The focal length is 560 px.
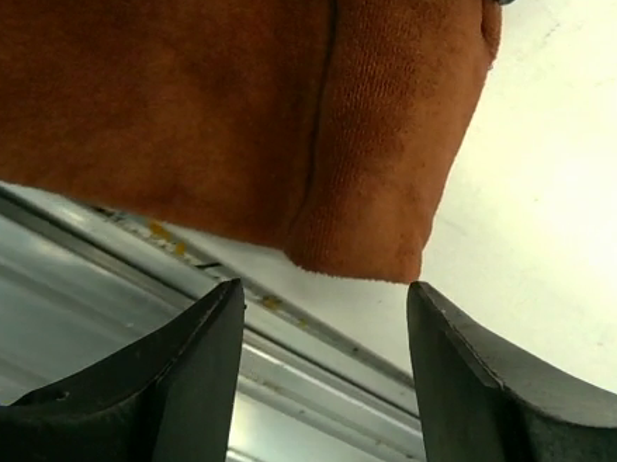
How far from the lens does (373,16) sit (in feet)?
0.526

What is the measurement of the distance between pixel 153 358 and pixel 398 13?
4.68 inches

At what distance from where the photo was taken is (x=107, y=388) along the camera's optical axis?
0.260ft

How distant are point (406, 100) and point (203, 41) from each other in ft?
0.225

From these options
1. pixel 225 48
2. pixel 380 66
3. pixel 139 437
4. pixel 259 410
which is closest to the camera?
pixel 139 437

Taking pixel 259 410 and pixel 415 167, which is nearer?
pixel 415 167

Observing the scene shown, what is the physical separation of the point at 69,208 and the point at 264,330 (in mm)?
85

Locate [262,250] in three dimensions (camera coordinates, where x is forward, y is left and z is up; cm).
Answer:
(21.4, 1.8, -0.8)

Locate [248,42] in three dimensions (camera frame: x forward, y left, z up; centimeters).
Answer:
(18.3, 2.0, 6.2)

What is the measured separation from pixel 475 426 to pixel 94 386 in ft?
0.185

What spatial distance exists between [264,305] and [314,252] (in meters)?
0.065

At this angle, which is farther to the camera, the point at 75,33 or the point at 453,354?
the point at 75,33

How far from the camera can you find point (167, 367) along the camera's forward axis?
8.9 cm

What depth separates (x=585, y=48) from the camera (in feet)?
0.787

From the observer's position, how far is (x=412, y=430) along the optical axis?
0.246 m

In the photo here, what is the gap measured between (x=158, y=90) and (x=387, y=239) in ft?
0.277

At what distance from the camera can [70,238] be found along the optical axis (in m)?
0.192

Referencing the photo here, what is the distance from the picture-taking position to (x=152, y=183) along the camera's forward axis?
0.179 meters

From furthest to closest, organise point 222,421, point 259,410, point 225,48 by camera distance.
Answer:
point 259,410
point 225,48
point 222,421

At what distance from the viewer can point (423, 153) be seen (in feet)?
0.539

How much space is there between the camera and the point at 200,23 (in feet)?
0.577

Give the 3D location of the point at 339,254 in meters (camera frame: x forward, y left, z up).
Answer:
(0.159, -0.009, -0.007)
